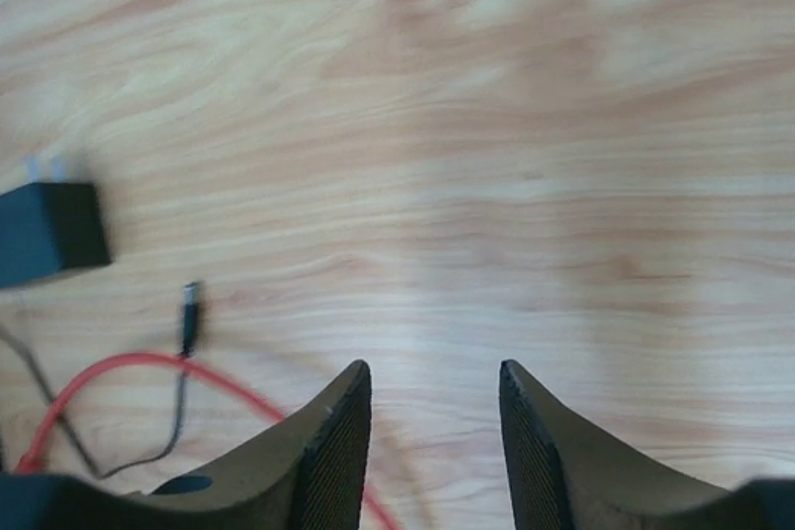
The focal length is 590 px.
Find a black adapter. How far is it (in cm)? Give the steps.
Position in the image: (38, 230)
Opposite edges: (23, 186), (44, 278)
Apparent size = √((44 - 23)² + (278 - 186)²) = 94 px
Real size ≈ 4.4 cm
Depth = focal length · real size / apparent size = 590 · 4.4 / 94 = 27.6 cm
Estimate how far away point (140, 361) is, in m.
0.301
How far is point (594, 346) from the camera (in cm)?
21.2
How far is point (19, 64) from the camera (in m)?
0.312
